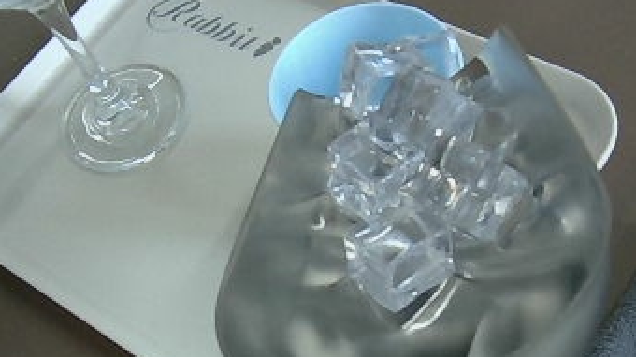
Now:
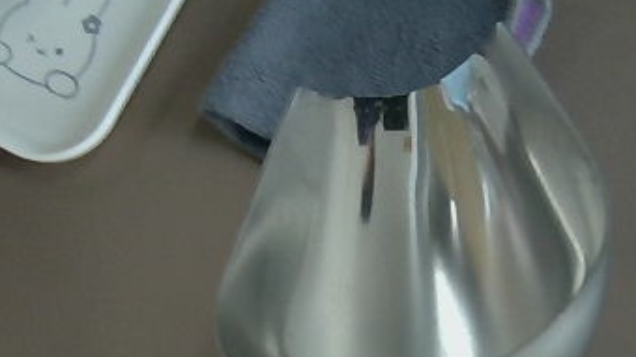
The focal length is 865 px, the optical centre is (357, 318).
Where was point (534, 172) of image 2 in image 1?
out of view
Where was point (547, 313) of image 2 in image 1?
out of view
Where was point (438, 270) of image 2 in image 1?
out of view
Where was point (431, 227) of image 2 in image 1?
out of view
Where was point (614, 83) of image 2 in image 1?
out of view
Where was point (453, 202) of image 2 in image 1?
out of view
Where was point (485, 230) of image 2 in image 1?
out of view
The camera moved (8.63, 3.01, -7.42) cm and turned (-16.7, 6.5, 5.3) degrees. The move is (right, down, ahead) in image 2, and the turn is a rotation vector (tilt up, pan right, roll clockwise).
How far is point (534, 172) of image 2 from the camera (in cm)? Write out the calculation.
In image 1: out of view, so can't triangulate
Depth by eye ~ 16.6 cm
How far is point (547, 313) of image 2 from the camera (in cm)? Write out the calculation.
In image 1: out of view, so can't triangulate
Depth by eye ~ 15.1 cm
